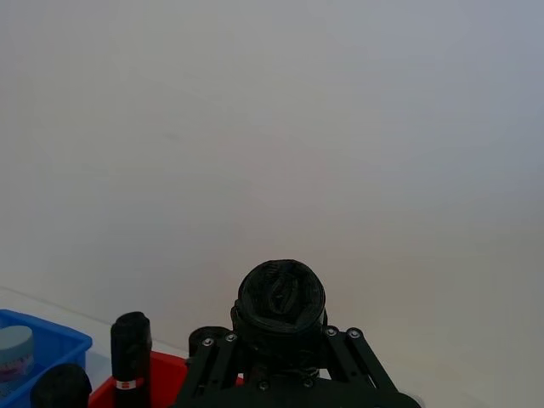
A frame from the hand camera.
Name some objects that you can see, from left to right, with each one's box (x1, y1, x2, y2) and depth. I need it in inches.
1. blue plastic bin: [0, 309, 92, 408], 18.3 in
2. red plastic bin: [88, 352, 187, 408], 17.0 in

